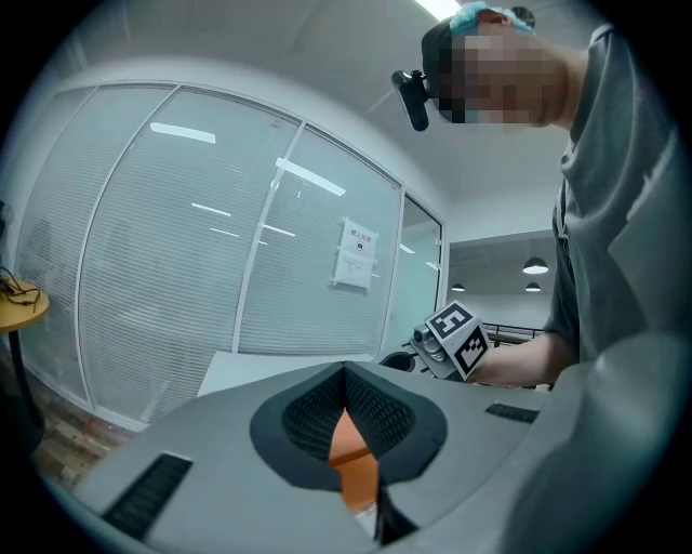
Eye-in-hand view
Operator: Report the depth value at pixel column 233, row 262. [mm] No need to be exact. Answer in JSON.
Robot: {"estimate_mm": 777}
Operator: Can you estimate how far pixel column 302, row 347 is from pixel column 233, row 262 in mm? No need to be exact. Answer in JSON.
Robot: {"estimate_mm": 659}
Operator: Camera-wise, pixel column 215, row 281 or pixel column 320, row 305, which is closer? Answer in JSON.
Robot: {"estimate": "pixel column 215, row 281"}
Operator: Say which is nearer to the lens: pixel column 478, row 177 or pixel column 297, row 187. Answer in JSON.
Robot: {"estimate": "pixel column 297, row 187"}
